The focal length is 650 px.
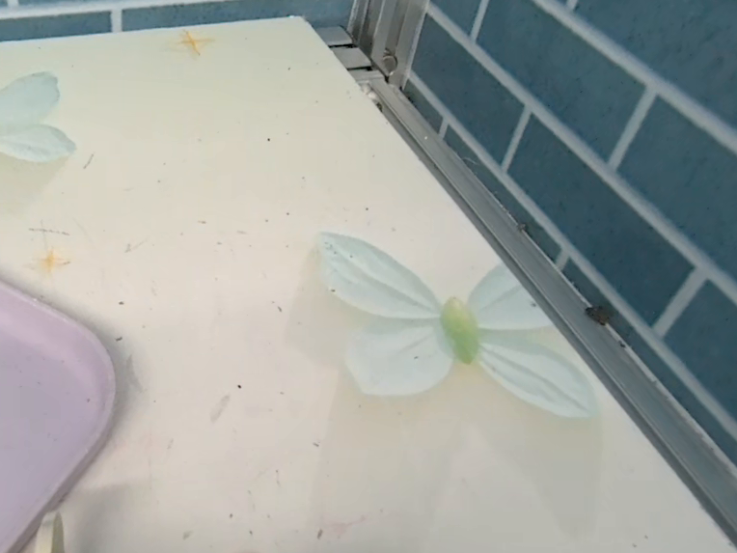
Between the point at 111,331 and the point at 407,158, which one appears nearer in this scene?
the point at 111,331

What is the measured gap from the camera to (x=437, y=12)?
0.465m

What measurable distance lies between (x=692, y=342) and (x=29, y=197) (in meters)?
0.293

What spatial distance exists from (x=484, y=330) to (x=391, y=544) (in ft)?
0.328

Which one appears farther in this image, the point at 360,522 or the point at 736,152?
the point at 736,152

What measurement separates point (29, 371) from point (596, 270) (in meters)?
0.282

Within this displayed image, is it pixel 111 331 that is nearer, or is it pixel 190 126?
pixel 111 331

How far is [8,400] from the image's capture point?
187mm

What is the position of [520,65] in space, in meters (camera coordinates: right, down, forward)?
(0.072, -0.102, 0.409)

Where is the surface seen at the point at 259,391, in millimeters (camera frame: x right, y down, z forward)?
(-37, 37, 221)

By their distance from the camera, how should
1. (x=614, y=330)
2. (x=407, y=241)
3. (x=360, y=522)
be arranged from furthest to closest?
(x=614, y=330) → (x=407, y=241) → (x=360, y=522)

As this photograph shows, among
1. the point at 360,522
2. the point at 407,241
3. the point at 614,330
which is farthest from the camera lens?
the point at 614,330

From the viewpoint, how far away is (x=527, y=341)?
27.3 cm

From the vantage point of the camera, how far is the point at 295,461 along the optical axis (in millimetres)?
205

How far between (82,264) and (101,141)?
8.7 centimetres

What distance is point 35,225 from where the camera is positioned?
0.832 ft

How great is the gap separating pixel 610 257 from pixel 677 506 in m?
0.154

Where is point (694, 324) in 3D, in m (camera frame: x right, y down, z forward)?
(0.130, 0.023, 0.332)

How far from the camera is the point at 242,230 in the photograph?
0.927 feet

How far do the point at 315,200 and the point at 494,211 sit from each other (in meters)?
0.102

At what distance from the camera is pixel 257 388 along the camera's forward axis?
22.2cm

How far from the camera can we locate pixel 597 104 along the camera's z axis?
0.366 m

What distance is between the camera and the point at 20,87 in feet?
1.075
